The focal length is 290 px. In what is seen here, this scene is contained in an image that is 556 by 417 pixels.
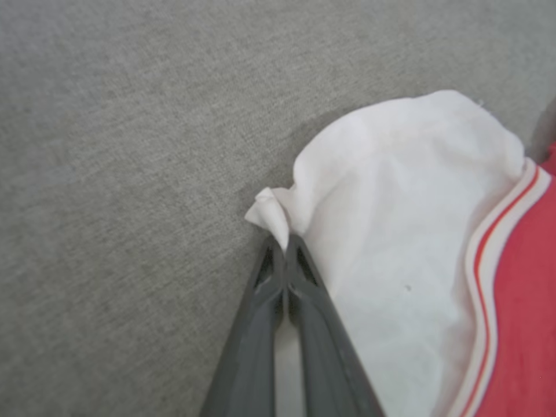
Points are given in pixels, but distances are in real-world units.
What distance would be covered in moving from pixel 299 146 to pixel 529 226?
13.9 centimetres

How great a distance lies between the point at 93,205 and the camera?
92 millimetres

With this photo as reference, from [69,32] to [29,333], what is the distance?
0.104 m

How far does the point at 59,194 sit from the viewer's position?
0.296 ft

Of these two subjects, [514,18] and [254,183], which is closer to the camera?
[254,183]

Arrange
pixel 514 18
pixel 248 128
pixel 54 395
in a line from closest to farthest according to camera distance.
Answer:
pixel 54 395, pixel 248 128, pixel 514 18

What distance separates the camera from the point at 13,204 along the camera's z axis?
0.086 metres

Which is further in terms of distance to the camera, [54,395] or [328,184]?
[328,184]

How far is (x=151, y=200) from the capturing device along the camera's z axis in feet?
0.317

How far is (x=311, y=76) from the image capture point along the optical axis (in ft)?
0.415

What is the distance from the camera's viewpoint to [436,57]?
15.5 cm

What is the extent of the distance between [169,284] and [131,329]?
0.016 metres

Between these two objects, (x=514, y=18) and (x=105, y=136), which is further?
(x=514, y=18)

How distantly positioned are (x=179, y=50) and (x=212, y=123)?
3.5 cm

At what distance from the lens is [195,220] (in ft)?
0.324

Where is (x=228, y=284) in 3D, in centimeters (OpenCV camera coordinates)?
(-1.6, 2.5, 9.7)

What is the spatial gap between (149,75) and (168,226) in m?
0.059

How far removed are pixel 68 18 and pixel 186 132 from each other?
6.4 centimetres

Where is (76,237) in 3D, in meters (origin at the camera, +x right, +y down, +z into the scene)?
(-0.062, 0.009, 0.089)

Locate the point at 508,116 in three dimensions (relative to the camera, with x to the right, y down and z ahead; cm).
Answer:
(14.3, -5.7, 16.8)

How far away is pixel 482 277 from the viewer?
121mm

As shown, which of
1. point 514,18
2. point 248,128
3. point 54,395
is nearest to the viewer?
point 54,395

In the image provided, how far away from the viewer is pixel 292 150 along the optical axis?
0.115m
